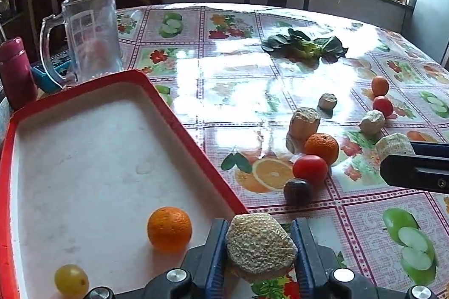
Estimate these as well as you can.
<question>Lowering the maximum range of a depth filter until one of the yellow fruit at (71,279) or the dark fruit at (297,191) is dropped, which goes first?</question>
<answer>the dark fruit</answer>
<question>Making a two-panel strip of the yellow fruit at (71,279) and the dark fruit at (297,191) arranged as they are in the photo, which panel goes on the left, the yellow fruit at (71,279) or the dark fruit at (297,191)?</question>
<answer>the yellow fruit</answer>
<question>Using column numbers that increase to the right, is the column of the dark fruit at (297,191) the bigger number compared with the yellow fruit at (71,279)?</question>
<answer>yes</answer>
